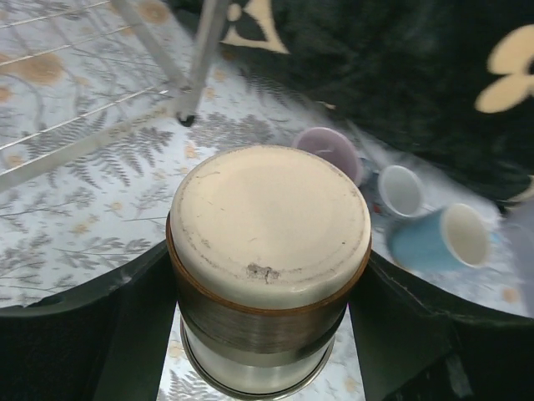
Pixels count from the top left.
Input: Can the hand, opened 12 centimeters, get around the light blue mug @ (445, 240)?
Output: yes
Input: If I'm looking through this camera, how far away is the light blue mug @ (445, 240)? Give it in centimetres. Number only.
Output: 37.8
